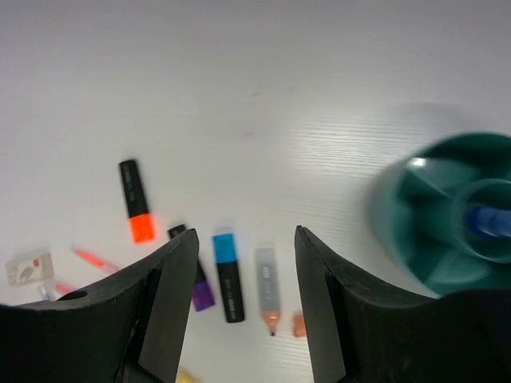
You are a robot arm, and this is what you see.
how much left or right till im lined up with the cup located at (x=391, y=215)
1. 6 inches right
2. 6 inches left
1
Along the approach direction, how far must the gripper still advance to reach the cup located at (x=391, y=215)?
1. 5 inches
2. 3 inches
1
